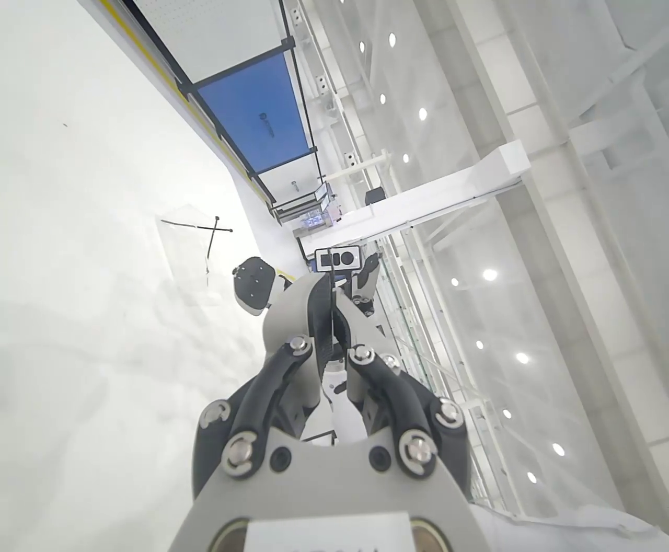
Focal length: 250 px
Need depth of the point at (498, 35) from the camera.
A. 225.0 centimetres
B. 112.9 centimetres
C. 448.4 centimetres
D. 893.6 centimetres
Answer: A. 225.0 centimetres
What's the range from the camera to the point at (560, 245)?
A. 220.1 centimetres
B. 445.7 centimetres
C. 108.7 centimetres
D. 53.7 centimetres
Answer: A. 220.1 centimetres
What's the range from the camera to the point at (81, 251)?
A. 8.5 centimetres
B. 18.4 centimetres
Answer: B. 18.4 centimetres
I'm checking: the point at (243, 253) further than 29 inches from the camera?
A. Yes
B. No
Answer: B. No
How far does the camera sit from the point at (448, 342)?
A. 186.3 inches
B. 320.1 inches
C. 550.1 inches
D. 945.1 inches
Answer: A. 186.3 inches
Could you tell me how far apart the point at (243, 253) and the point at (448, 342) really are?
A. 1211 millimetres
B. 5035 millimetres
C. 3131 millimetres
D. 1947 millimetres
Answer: B. 5035 millimetres
